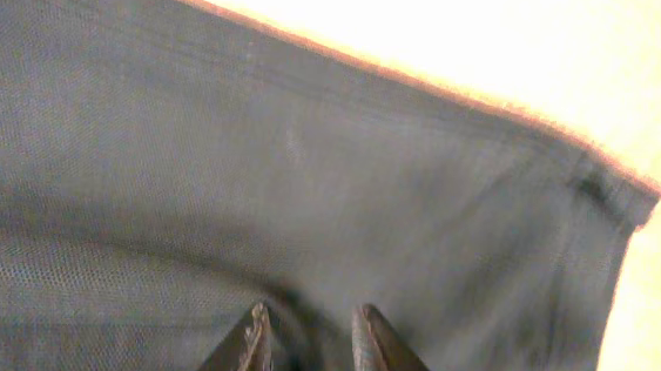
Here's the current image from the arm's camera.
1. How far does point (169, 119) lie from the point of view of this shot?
11.8 centimeters
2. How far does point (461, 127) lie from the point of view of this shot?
14.5 centimeters
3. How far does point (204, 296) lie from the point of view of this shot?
11.9 centimeters
